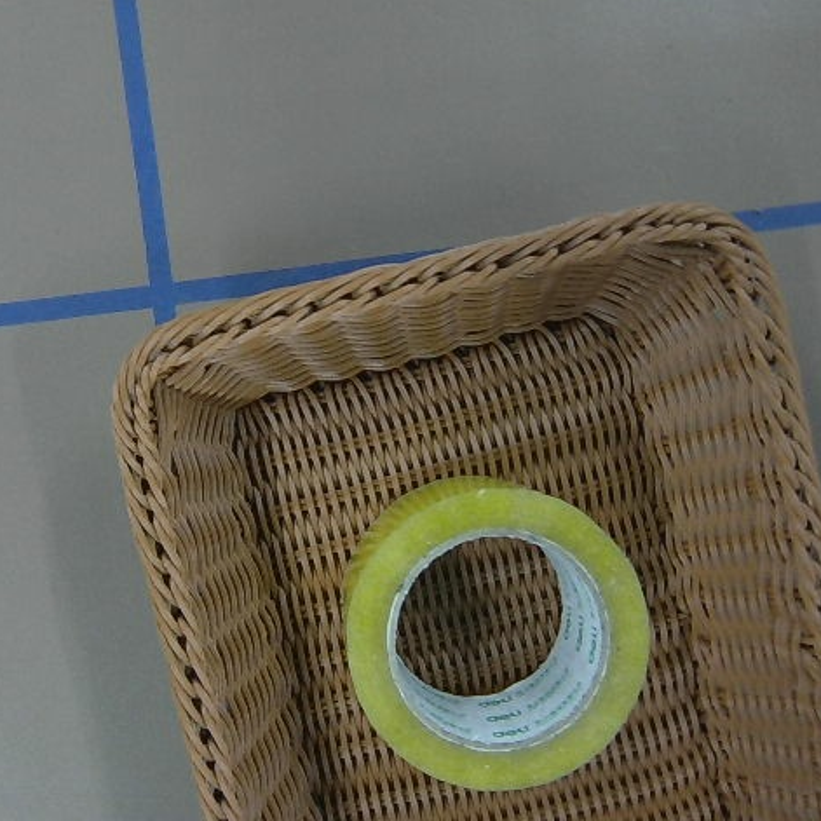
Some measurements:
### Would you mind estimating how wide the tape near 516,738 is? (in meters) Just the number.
0.112

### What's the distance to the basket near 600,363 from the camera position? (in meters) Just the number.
0.348

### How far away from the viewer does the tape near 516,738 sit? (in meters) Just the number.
0.310

